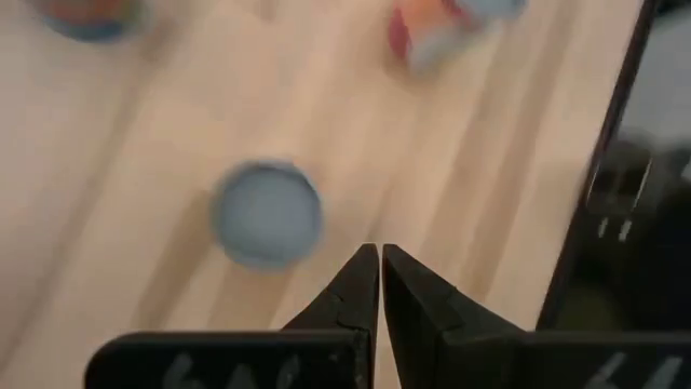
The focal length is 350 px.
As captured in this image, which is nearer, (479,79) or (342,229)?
(342,229)

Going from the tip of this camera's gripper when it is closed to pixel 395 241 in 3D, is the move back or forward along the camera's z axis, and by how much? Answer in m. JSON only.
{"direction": "forward", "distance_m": 0.175}

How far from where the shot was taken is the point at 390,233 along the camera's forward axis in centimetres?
28.3

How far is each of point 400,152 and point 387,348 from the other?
16.0cm

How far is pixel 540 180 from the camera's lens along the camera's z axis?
326 millimetres

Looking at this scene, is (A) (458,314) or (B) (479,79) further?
(B) (479,79)

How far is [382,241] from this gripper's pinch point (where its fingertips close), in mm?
174

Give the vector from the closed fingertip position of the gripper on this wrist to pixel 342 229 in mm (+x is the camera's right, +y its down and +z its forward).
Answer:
(-15, 6, 162)

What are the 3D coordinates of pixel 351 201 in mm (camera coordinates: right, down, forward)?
(2, 3, 273)

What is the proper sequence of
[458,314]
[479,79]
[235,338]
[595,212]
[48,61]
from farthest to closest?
[595,212], [479,79], [48,61], [458,314], [235,338]

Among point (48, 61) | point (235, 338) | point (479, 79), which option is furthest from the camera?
point (479, 79)

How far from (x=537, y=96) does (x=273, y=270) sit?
0.280m

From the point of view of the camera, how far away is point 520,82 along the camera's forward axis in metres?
0.316

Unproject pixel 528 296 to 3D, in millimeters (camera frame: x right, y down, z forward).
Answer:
(169, 93, 327)

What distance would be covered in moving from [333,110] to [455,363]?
23.5 cm

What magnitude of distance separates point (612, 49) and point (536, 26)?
0.097m

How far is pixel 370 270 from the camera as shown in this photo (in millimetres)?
85

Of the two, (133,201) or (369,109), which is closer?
(133,201)

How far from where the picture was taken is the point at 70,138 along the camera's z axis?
0.218 meters

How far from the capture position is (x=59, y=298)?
0.219 metres

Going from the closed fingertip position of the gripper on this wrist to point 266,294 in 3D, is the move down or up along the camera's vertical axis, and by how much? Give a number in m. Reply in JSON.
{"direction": "down", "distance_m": 0.052}

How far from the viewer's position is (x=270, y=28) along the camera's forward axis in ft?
0.825

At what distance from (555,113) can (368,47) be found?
0.631ft

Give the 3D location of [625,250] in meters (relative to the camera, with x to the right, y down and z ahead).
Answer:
(0.281, 0.053, 0.351)

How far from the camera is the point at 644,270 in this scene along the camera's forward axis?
1.175ft

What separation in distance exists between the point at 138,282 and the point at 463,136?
0.272 meters

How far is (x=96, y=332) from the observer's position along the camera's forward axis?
0.226 metres
